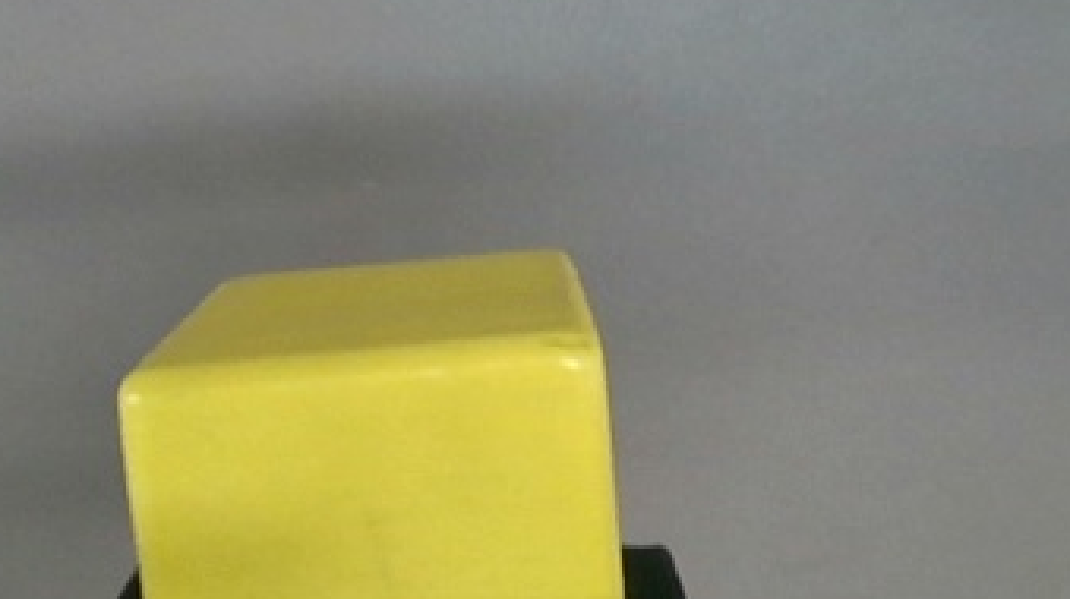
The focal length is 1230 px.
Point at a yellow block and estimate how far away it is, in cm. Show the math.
Pixel: (367, 452)
Endpoints: (139, 554), (613, 511)
Apparent span = sqrt((613 - 139)^2 + (554 - 511)^2) = 476 px
Physical span ≈ 5.0 cm
Depth = focal length * physical span / apparent span = 1230 * 5.0 / 476 = 12.9 cm
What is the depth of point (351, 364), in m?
0.127
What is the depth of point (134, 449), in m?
0.128
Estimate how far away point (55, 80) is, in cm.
35.3
